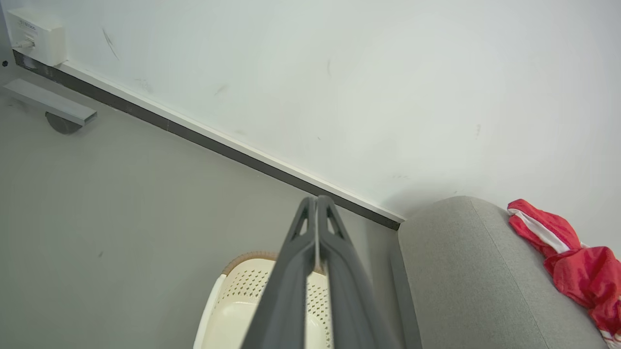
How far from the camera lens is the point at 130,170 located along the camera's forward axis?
21.19 inches

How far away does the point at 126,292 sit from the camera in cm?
39.5

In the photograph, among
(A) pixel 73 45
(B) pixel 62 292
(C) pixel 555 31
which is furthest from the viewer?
(A) pixel 73 45

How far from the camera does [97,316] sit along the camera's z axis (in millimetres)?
355

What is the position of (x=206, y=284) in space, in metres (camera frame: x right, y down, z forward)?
(-0.208, 0.199, 0.470)

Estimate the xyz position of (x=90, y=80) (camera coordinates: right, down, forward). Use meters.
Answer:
(-0.549, -0.264, 0.565)

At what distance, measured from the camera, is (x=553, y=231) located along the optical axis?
1.565ft

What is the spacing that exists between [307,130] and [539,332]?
61.9cm

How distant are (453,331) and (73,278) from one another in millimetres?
690

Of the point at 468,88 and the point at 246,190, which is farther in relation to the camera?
the point at 246,190

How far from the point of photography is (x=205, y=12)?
18.68 inches

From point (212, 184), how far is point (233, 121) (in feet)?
0.587

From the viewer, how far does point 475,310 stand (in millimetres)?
438

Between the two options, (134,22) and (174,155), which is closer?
(134,22)

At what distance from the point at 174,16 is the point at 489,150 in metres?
0.846

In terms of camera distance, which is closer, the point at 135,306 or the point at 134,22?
the point at 135,306

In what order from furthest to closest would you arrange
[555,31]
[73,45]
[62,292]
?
[73,45] → [555,31] → [62,292]

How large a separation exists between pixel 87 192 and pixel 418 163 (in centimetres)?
81.2

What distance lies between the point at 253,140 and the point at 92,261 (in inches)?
17.36

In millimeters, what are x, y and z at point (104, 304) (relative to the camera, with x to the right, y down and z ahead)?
(-335, 194, 369)

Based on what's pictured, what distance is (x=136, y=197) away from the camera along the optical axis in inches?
19.92

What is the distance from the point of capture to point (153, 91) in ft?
1.949

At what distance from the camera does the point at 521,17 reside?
44.2cm
